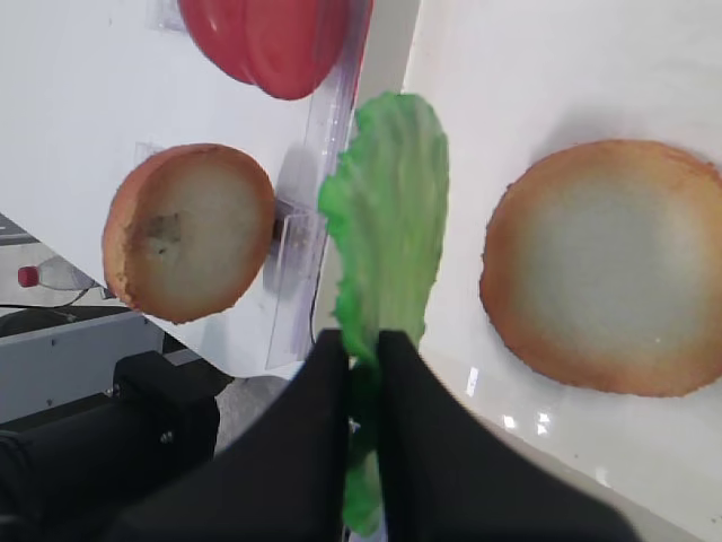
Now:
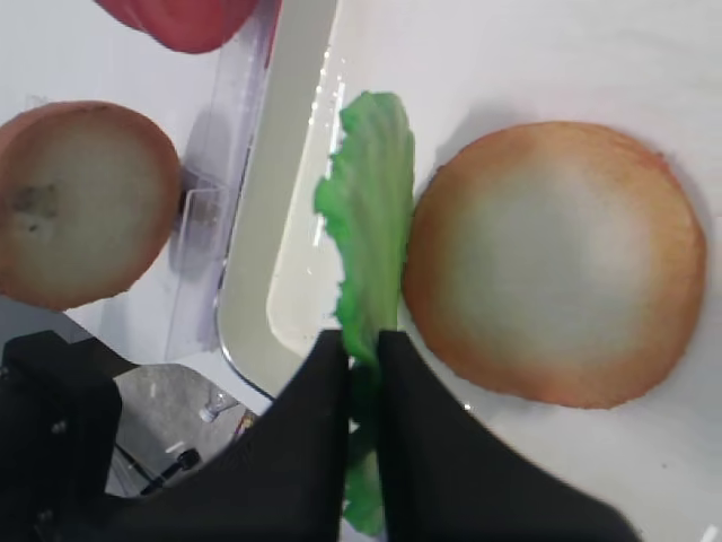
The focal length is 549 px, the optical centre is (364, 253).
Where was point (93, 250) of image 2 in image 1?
[206, 270]
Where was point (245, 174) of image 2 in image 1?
hidden
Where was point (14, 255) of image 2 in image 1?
[147, 275]
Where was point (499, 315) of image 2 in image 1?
[569, 315]
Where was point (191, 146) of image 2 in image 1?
[282, 179]
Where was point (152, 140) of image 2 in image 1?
[253, 175]
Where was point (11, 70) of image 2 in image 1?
[124, 123]
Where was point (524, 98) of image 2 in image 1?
[583, 121]
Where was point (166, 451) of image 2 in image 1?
hidden
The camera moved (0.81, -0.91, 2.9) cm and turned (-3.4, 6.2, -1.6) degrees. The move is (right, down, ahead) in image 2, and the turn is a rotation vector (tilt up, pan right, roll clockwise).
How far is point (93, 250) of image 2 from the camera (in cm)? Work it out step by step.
In image 1: (206, 270)
Lens distortion: small
Without the rotation = (206, 270) rotated by (3.4, -6.2, 1.6) degrees = (139, 232)
Shift in x = 139 - 93 = 46 px
Pixels from centre = 139 - 364 = -225 px
Depth = (focal length * move right - pixels from centre * move ahead) / shift = (549 * 0.81 - (-225) * 2.9) / 46 = (444.69 - (-652.5)) / 46 = 1097.19 / 46 = 23.9 cm
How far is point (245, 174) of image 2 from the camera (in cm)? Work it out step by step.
In image 1: hidden, so can't triangulate
Estimated depth ~ 24.1 cm
